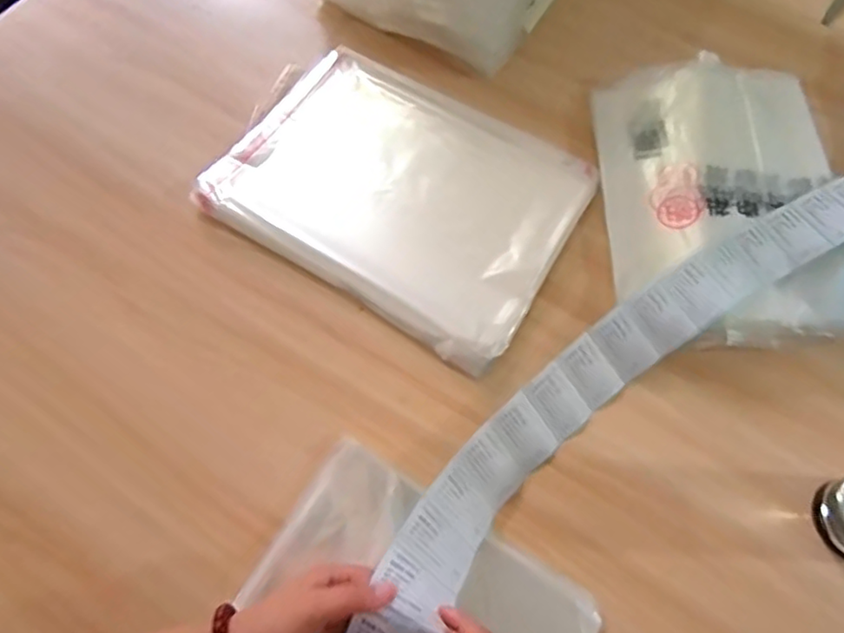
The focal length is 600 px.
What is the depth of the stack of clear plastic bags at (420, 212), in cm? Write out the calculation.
Opposite edges: (258, 121), (542, 285)
True span: about 34.9 cm
Span in pixels = sqrt((542 - 258)^2 + (285 - 121)^2) = 328 px
Distance = focal length * true span / span in pixels = 600 * 34.9 / 328 = 63.8 cm
